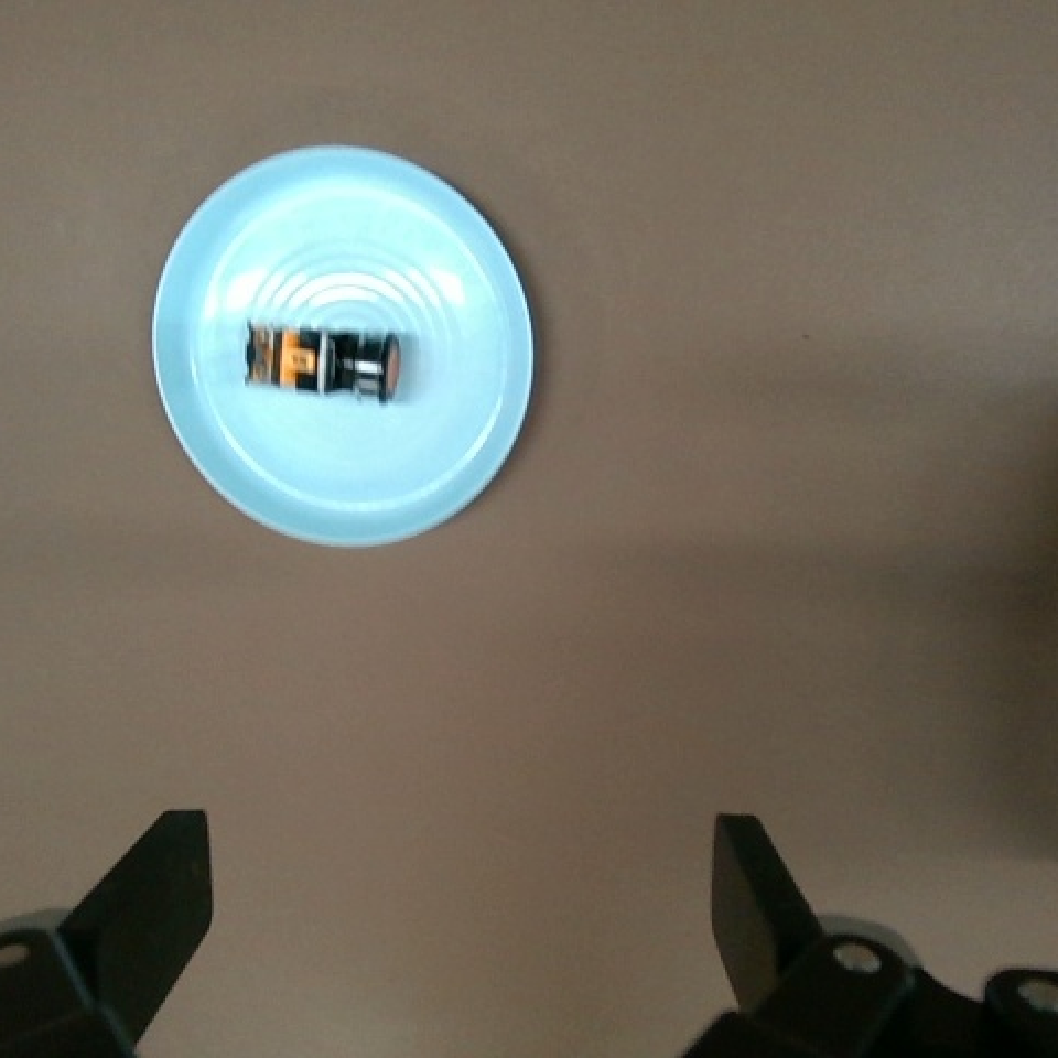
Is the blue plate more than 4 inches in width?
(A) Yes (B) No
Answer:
(A) Yes
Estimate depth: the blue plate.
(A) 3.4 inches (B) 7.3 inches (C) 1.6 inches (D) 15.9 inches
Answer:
(D) 15.9 inches
